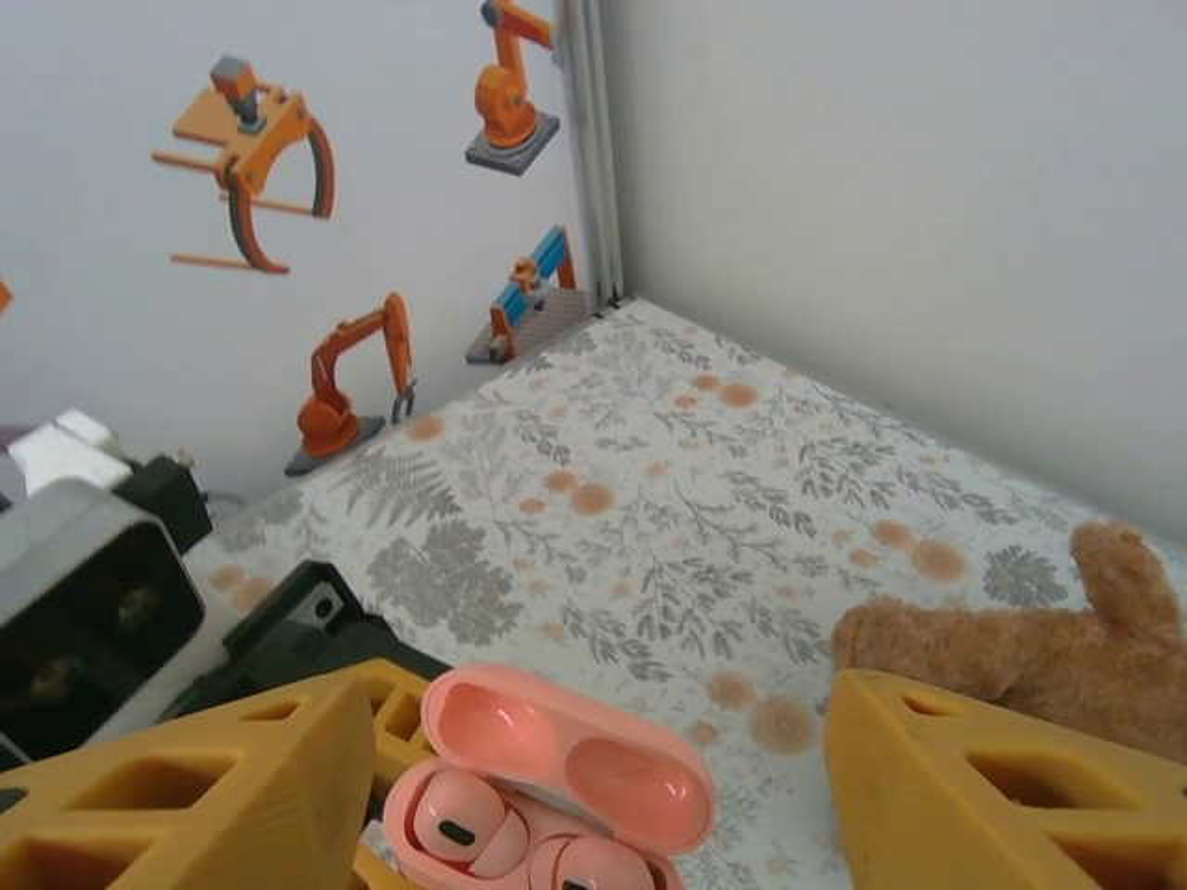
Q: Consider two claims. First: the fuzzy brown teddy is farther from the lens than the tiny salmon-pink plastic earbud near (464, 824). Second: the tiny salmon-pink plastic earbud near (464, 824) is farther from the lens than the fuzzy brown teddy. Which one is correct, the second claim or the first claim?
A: the first claim
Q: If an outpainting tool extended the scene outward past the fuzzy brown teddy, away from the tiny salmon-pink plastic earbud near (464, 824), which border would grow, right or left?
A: right
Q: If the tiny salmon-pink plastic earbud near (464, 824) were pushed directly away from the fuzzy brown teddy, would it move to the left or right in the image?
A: left
